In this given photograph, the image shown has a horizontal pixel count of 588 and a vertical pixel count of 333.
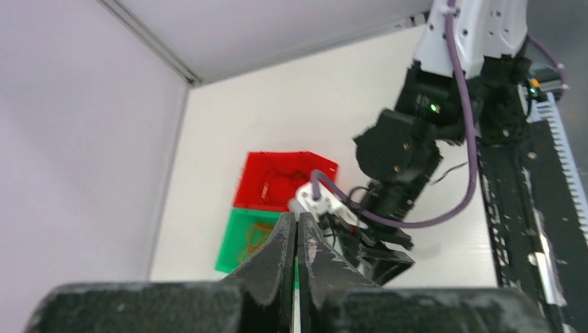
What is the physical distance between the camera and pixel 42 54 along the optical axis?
682mm

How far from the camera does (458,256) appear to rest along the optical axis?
1.748 feet

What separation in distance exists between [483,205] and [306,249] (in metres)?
0.545

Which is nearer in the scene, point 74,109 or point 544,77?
point 544,77

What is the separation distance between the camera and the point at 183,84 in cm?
104.3

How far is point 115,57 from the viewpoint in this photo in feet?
2.753

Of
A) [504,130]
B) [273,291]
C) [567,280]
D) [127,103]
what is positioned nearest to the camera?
[273,291]

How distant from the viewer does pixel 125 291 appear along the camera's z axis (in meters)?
0.033

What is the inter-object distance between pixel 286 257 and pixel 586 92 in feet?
2.226

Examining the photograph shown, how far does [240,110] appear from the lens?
885 millimetres

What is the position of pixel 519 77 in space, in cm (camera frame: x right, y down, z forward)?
(33.3, -13.1, 50.0)

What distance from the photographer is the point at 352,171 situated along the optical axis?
0.676m

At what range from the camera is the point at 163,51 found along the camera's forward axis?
0.965m

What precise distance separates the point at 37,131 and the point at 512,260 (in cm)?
84.5

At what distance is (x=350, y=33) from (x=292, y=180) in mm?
430

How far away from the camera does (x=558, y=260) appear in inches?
18.64

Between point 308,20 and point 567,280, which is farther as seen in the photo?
point 308,20

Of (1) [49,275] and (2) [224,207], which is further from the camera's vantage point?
(2) [224,207]

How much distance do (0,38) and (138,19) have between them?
328mm

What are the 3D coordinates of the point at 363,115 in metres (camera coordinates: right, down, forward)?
(0.146, -0.107, 0.719)

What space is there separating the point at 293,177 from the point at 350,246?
36.5 centimetres

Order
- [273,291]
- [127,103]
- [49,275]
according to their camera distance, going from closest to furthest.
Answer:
[273,291] < [49,275] < [127,103]

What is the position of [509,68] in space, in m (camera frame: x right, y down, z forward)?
(0.310, -0.140, 0.487)
